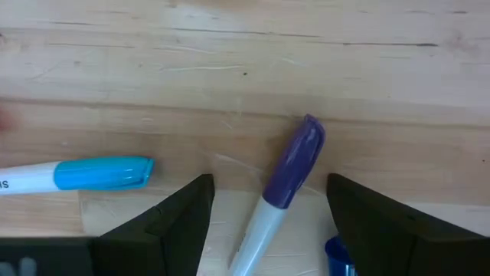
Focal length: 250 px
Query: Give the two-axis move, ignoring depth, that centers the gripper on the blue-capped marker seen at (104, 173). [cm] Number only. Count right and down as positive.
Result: [-6.6, -0.9]
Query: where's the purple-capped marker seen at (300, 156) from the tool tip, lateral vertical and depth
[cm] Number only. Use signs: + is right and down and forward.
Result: [1.1, -1.6, -0.7]
